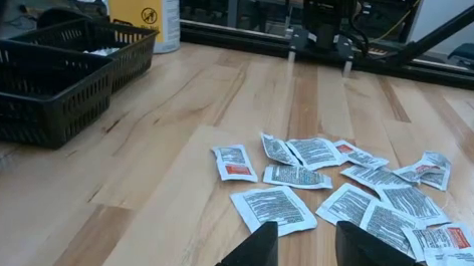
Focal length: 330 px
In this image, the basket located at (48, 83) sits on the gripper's left.
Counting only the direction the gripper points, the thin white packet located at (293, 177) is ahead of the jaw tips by 18 centimeters.
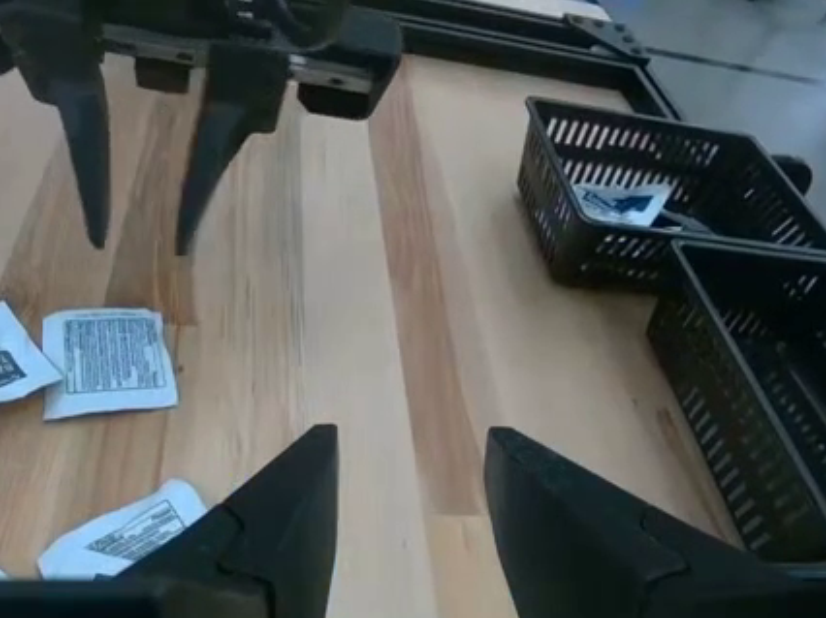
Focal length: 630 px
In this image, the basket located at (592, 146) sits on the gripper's right.
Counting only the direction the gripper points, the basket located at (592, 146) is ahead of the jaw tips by 30 centimeters.
